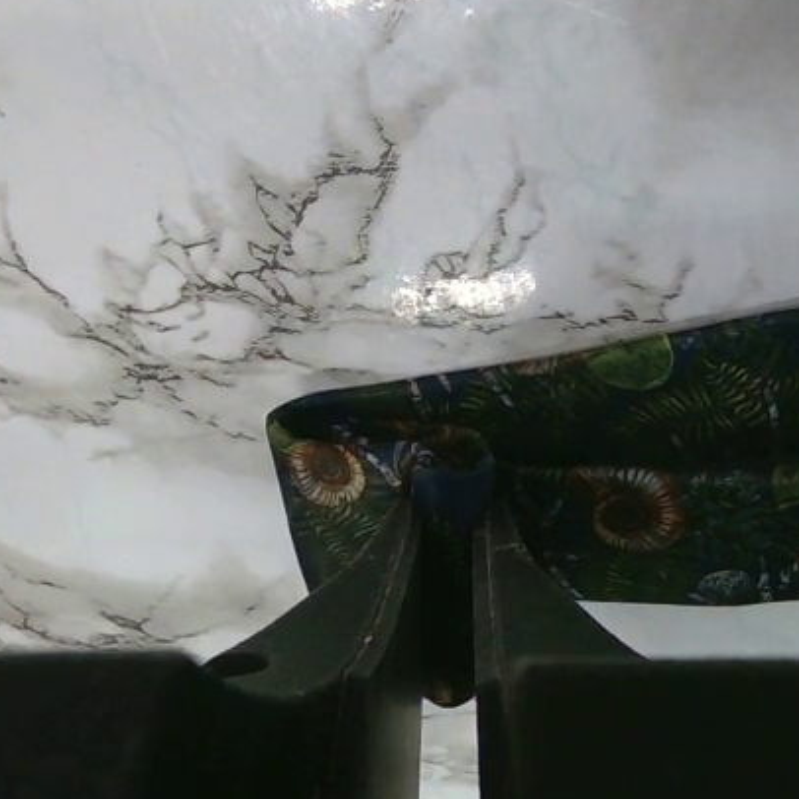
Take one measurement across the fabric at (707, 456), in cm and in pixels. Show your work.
Real span ≈ 5.3 cm
Opposite edges: (686, 332), (732, 603)
Apparent span = sqrt((732 - 686)^2 + (603 - 332)^2) = 275 px
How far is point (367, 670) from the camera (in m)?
0.075
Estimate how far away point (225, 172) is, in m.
0.147
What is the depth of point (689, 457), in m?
0.145
